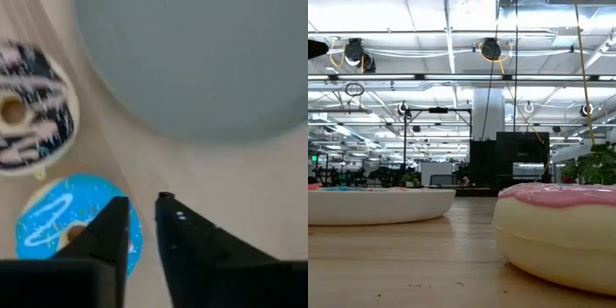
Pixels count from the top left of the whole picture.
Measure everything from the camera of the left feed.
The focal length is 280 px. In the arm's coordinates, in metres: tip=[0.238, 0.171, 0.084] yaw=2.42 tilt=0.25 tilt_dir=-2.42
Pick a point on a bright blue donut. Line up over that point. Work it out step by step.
Bright blue donut: at (57, 224)
Going straight down, the gripper lands at: (125, 166)
Gap right in the image: about -0.045 m
Gap up in the image: about -0.033 m
Image right, in the arm's axes = (cos(yaw), sin(yaw)) = (cos(2.42), sin(2.42)) = (-0.751, 0.661)
Image up, in the arm's axes = (-sin(yaw), cos(yaw)) = (-0.661, -0.751)
Move = gap right * image right + gap up * image up = -0.045 * (-0.751, 0.661) + (-0.033) * (-0.661, -0.751) = (0.056, -0.005) m
Goal = tip + move = (0.238, 0.171) + (0.056, -0.005) = (0.294, 0.166) m
Distance to move = sqrt(0.056^2 + (-0.005)^2) = 0.056 m
Already lined up (within 0.02 m)? 0.056 >= 0.02, so no
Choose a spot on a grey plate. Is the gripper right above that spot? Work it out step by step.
Grey plate: at (226, 59)
Going straight down, the gripper lands at: (125, 166)
Gap right in the image: about 0.071 m
Gap up in the image: about 0.076 m
Image right, in the arm's axes = (cos(yaw), sin(yaw)) = (cos(2.42), sin(2.42)) = (-0.751, 0.661)
Image up, in the arm's axes = (-sin(yaw), cos(yaw)) = (-0.661, -0.751)
Move = gap right * image right + gap up * image up = 0.071 * (-0.751, 0.661) + 0.076 * (-0.661, -0.751) = (-0.104, -0.010) m
Goal = tip + move = (0.238, 0.171) + (-0.104, -0.010) = (0.134, 0.161) m
Distance to move = sqrt((-0.104)^2 + (-0.010)^2) = 0.104 m
Lined up (within 0.02 m)? 0.104 >= 0.02, so no
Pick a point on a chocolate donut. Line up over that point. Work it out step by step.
Chocolate donut: at (8, 108)
Going straight down, the gripper lands at: (125, 166)
Gap right in the image: about -0.081 m
Gap up in the image: about 0.041 m
Image right, in the arm's axes = (cos(yaw), sin(yaw)) = (cos(2.42), sin(2.42)) = (-0.751, 0.661)
Image up, in the arm's axes = (-sin(yaw), cos(yaw)) = (-0.661, -0.751)
Move = gap right * image right + gap up * image up = -0.081 * (-0.751, 0.661) + 0.041 * (-0.661, -0.751) = (0.034, -0.084) m
Goal = tip + move = (0.238, 0.171) + (0.034, -0.084) = (0.272, 0.087) m
Distance to move = sqrt(0.034^2 + (-0.084)^2) = 0.091 m
Already lined up (within 0.02 m)? 0.091 >= 0.02, so no
